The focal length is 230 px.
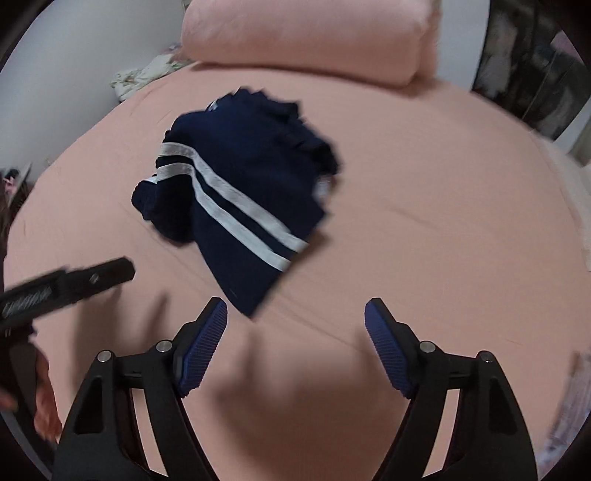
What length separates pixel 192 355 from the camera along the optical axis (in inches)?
2.86

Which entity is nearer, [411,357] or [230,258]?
[411,357]

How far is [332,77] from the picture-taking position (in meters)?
0.415

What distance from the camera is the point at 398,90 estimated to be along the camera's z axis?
0.390 metres

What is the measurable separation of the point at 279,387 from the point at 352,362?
0.175 feet

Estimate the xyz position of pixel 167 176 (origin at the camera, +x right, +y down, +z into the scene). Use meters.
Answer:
(-0.105, -0.055, 0.161)

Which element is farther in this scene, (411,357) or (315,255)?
(315,255)

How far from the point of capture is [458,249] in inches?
7.23

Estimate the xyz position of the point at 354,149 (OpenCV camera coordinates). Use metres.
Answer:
(0.074, -0.117, 0.259)

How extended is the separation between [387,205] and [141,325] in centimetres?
25.6

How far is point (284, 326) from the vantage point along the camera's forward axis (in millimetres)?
157

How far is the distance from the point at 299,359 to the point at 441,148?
1.118 ft

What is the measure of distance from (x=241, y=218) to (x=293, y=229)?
0.040m

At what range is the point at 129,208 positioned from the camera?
8.92 inches

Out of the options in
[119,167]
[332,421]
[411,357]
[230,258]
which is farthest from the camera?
[119,167]

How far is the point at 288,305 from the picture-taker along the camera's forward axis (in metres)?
0.165

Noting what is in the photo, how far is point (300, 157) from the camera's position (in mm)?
184
